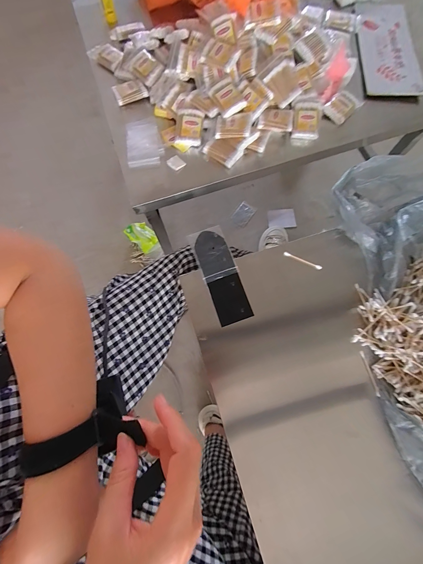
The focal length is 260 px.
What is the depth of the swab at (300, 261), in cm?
47.3
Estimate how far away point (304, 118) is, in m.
0.55
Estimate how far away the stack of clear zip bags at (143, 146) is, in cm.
56.3
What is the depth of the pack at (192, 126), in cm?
55.6
